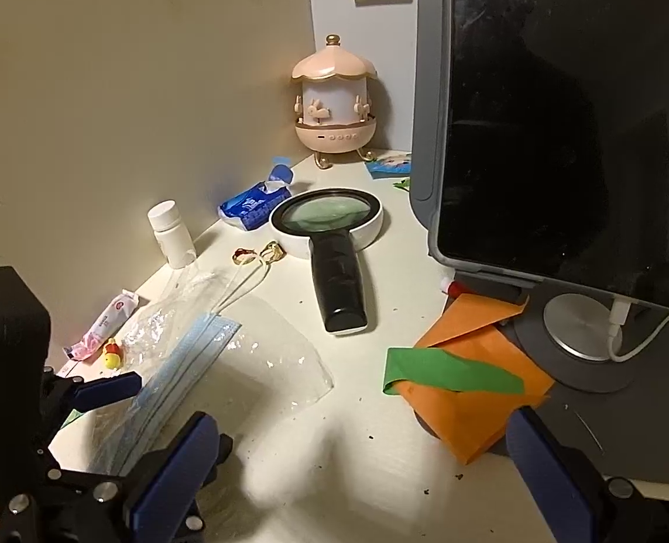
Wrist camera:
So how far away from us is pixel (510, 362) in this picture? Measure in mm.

Approximately 198 millimetres

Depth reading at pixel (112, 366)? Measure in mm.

Approximately 238 millimetres

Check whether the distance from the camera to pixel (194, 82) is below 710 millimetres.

Yep

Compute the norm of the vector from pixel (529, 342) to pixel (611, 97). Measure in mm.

Approximately 160 millimetres

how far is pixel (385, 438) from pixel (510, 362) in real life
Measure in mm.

Approximately 91 millimetres

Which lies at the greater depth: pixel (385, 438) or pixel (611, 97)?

Pixel (385, 438)

